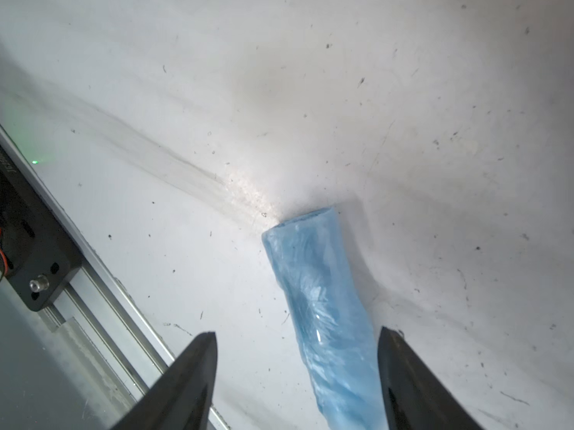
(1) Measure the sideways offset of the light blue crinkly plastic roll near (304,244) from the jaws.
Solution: Right by 2 mm.
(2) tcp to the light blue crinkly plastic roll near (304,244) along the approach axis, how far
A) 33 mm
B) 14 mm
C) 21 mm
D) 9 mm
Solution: A
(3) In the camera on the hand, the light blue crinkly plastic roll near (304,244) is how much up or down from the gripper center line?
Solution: Up by 19 mm.
